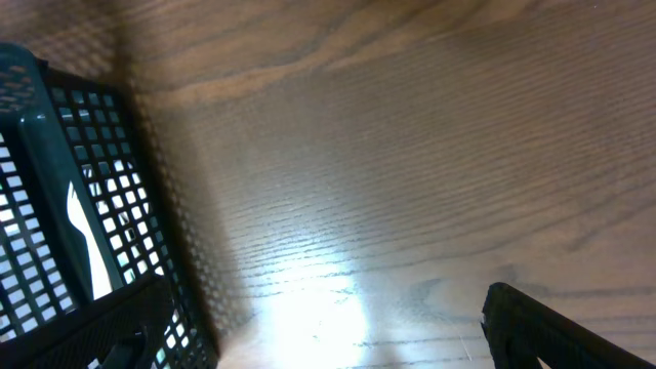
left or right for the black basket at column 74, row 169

Left

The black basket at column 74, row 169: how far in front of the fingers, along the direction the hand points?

10.8 cm

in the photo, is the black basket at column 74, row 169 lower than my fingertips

No

